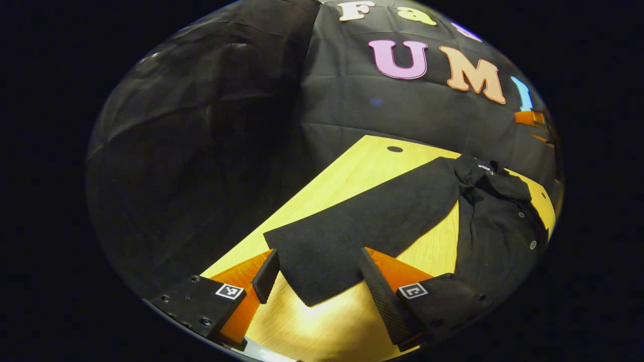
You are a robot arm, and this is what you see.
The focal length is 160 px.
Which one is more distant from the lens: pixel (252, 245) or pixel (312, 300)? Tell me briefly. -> The farther one is pixel (252, 245).
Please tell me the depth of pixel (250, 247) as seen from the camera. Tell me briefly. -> 15.6 cm.
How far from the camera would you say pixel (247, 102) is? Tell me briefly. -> 42.7 cm, roughly.
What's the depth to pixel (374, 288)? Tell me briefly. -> 8.3 cm or so.
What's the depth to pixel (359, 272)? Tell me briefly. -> Approximately 13.0 cm.
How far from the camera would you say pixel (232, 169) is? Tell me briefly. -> Pixel (232, 169) sits about 44.9 cm away.
